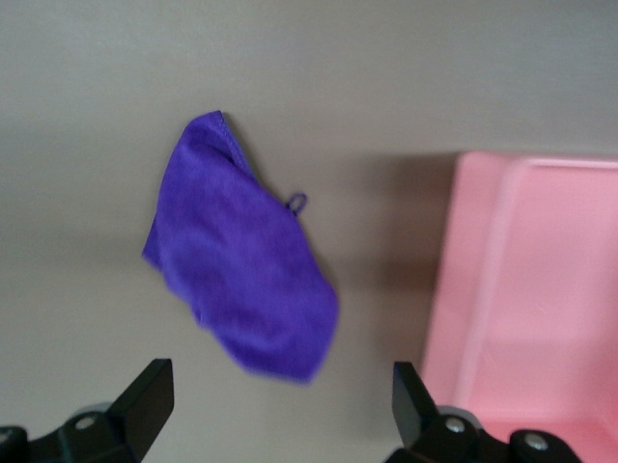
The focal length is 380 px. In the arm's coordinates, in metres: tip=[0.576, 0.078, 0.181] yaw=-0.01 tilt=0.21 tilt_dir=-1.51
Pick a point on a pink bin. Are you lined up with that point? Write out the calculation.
Pink bin: pixel (522, 347)
Spot straight below the gripper: (294, 236)
Offset right in the picture ~ 0.236 m
Offset up in the picture ~ -0.131 m
Picture right, in the arm's axes = (cos(yaw), sin(yaw)) = (cos(-0.01), sin(-0.01)) = (1.000, -0.010)
Picture up, in the arm's axes = (-sin(yaw), cos(yaw)) = (0.010, 1.000)
Move = offset right * picture right + offset up * picture up = 0.236 * (1.000, -0.010) + (-0.131) * (0.010, 1.000) = (0.235, -0.133) m
Goal = tip + move = (0.576, 0.078) + (0.235, -0.133) = (0.811, -0.055) m
Length of the move = sqrt(0.235**2 + (-0.133)**2) = 0.270 m
Lined up (within 0.02 m)? 0.270 >= 0.02, so no
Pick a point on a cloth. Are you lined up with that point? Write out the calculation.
Cloth: pixel (228, 248)
Spot straight below the gripper: (294, 236)
Offset right in the picture ~ -0.058 m
Offset up in the picture ~ -0.008 m
Picture right, in the arm's axes = (cos(yaw), sin(yaw)) = (cos(-0.01), sin(-0.01)) = (1.000, -0.010)
Picture up, in the arm's axes = (-sin(yaw), cos(yaw)) = (0.010, 1.000)
Move = offset right * picture right + offset up * picture up = -0.058 * (1.000, -0.010) + (-0.008) * (0.010, 1.000) = (-0.058, -0.007) m
Goal = tip + move = (0.576, 0.078) + (-0.058, -0.007) = (0.518, 0.071) m
Length of the move = sqrt((-0.058)**2 + (-0.007)**2) = 0.058 m
Lined up (within 0.02 m)? 0.058 >= 0.02, so no
